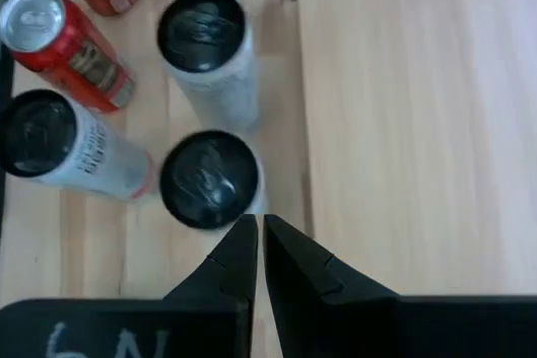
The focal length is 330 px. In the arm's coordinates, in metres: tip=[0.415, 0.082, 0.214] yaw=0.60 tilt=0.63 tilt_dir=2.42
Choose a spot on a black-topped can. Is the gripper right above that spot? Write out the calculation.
Black-topped can: at (208, 180)
Where the gripper would land: (282, 247)
Gap right in the picture ~ -0.033 m
Gap up in the picture ~ 0.031 m
Picture right, in the arm's axes = (cos(yaw), sin(yaw)) = (cos(0.60), sin(0.60)) = (0.825, 0.565)
Picture up, in the arm's axes = (-sin(yaw), cos(yaw)) = (-0.565, 0.825)
Move = gap right * picture right + gap up * picture up = -0.033 * (0.825, 0.565) + 0.031 * (-0.565, 0.825) = (-0.045, 0.007) m
Goal = tip + move = (0.415, 0.082) + (-0.045, 0.007) = (0.370, 0.089) m
Distance to move = sqrt((-0.045)**2 + 0.007**2) = 0.046 m
Lined up (within 0.02 m)? 0.046 >= 0.02, so no
